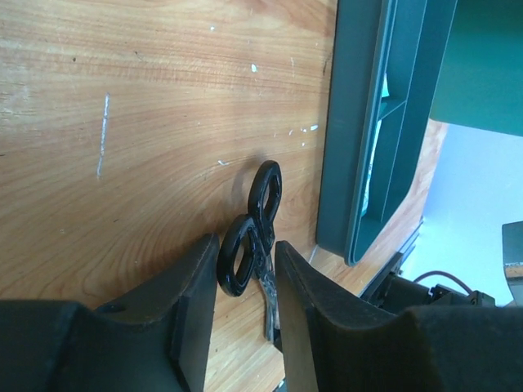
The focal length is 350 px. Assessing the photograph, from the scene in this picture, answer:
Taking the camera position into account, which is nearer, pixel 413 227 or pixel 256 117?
pixel 256 117

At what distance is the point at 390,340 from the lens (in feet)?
0.116

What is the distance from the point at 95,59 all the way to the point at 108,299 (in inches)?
2.91

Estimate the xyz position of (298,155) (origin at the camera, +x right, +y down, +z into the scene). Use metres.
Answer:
(0.020, -0.022, 0.197)

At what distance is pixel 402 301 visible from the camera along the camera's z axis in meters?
0.510

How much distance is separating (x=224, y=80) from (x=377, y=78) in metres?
0.092

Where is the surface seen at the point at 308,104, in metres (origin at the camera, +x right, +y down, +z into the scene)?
(0.025, -0.049, 0.189)

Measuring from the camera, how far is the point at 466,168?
2.400ft

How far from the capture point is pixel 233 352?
0.202 m

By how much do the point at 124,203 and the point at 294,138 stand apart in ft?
0.341

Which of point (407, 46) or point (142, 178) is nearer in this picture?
point (142, 178)

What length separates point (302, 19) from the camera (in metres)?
0.162

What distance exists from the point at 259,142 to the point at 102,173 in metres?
0.078

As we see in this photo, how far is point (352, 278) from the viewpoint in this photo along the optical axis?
1.286ft

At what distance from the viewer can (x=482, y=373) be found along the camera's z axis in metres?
0.030

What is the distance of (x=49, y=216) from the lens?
0.089 m

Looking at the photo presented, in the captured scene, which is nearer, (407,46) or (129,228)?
(129,228)

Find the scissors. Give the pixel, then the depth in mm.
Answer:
(258,227), 162 mm
